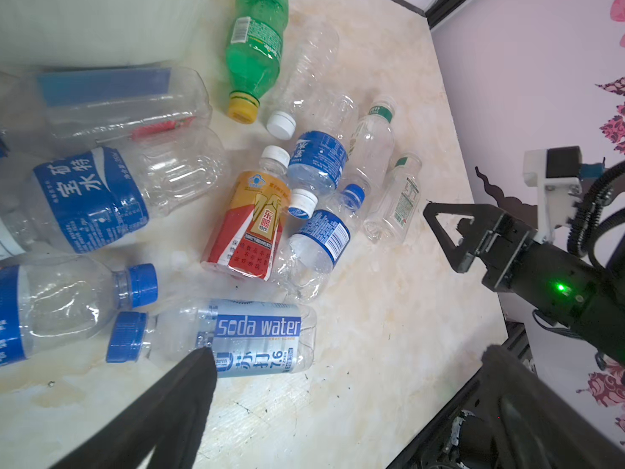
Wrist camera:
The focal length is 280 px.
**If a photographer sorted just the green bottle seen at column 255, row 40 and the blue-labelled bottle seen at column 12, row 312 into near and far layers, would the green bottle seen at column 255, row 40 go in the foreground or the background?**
the background

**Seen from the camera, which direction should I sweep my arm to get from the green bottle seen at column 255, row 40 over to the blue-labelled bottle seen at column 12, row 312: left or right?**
left

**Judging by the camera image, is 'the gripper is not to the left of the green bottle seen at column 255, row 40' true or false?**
true

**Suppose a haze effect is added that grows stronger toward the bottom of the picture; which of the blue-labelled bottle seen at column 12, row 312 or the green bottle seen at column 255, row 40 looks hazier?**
the blue-labelled bottle

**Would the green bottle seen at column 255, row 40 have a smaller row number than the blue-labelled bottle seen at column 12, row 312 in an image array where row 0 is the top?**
yes

